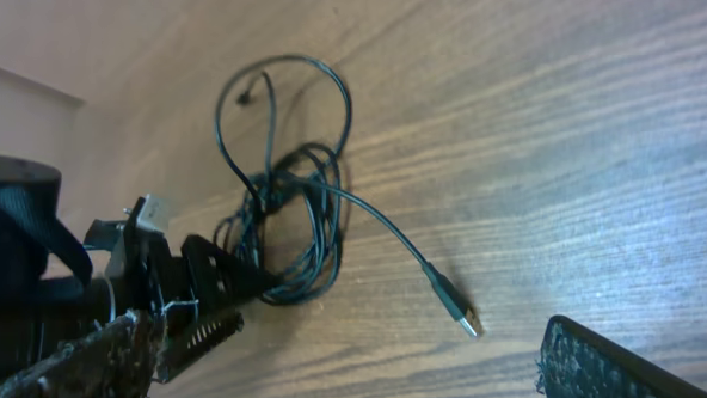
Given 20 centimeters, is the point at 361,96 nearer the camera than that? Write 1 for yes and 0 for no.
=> 0
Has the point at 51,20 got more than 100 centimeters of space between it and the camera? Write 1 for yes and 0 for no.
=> 0
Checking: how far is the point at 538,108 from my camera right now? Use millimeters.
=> Somewhere near 243 millimeters.
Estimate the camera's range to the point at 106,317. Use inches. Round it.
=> 9 inches, roughly.
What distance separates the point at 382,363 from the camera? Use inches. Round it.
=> It's 11 inches away.
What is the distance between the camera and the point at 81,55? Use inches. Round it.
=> Its depth is about 30 inches.
